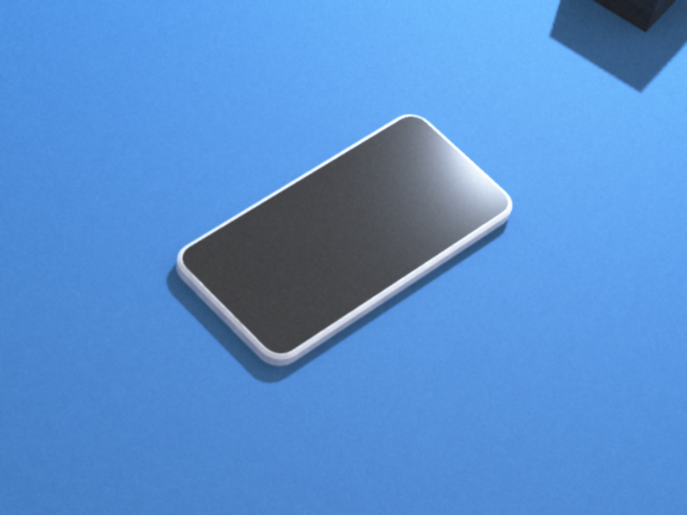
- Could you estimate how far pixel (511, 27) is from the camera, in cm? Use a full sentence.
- The estimated depth of pixel (511, 27) from the camera is 114.1 cm.
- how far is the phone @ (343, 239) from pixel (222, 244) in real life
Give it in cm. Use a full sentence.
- The direct distance between pixel (222, 244) and the phone @ (343, 239) works out to 5.7 cm.
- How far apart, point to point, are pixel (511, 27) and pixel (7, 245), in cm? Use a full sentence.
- Going straight from pixel (511, 27) to pixel (7, 245) covers 29.6 cm.
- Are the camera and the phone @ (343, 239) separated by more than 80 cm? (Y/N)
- Y.
